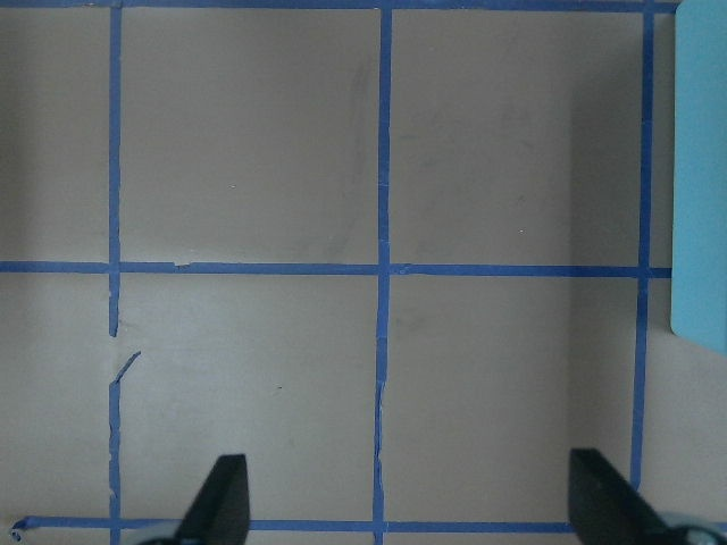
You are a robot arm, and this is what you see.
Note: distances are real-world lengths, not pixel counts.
spatial distance the point at x=690, y=470 to the point at x=167, y=293 ... 0.514 m
spatial distance the point at x=191, y=51 to the point at x=201, y=116 ... 0.058 m
spatial distance the point at x=389, y=441 to the point at x=206, y=386 ... 0.177 m
the point at x=206, y=386 depth value ... 0.485 m
lens-to-point at x=484, y=377 distance ... 0.485 m
